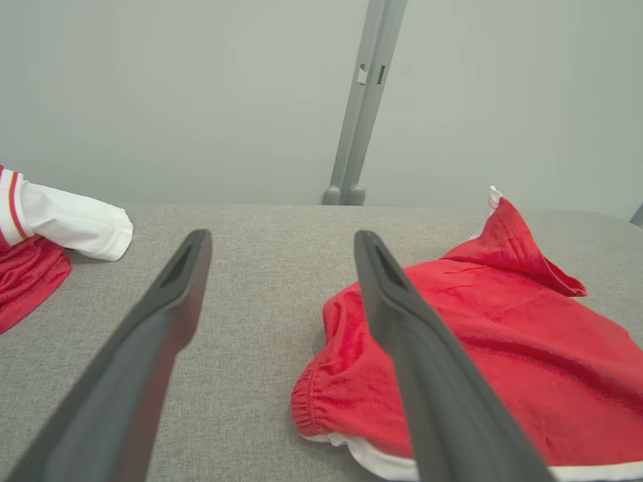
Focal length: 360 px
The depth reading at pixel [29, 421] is 7.1 inches.
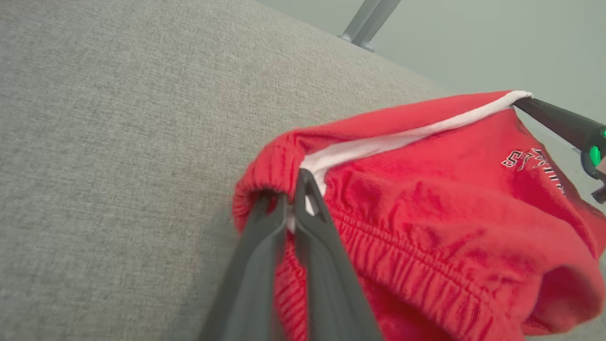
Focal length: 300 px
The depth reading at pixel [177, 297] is 3.9 inches.
